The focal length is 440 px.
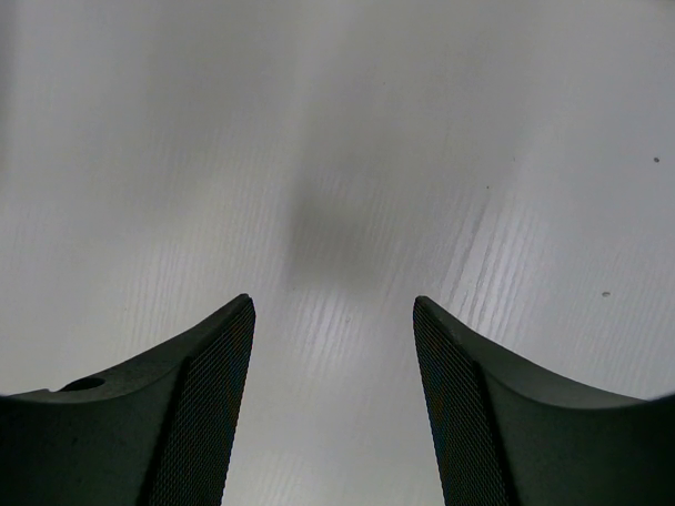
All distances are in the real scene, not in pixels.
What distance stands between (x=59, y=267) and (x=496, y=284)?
0.249 m

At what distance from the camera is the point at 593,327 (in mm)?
229

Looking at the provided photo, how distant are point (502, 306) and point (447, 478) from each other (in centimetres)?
14.6

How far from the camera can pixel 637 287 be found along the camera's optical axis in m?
0.224

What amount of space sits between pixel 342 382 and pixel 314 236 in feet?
0.278

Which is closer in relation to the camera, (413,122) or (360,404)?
(413,122)

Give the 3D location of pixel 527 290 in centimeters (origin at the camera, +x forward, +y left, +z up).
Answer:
(22.9, -10.1, -2.0)

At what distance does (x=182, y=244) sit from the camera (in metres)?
0.244

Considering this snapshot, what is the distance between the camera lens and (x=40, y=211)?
0.249m

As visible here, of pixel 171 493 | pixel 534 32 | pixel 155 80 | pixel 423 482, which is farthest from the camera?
pixel 423 482

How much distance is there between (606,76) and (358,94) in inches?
4.79

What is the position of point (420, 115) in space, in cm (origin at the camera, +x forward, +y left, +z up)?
(22.0, -4.2, 7.0)

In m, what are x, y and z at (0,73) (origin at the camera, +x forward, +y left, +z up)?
(0.238, 0.186, 0.099)

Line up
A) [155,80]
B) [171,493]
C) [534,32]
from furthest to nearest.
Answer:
[155,80] > [534,32] > [171,493]

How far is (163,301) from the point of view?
251mm

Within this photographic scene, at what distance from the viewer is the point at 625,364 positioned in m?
0.231

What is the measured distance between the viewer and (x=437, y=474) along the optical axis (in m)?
0.252

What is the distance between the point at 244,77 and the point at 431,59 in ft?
0.314

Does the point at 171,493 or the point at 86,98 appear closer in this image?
the point at 171,493

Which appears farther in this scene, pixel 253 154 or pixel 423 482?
pixel 423 482

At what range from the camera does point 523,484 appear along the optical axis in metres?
0.065

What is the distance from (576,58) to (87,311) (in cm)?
29.9

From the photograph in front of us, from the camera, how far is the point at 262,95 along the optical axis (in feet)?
0.743
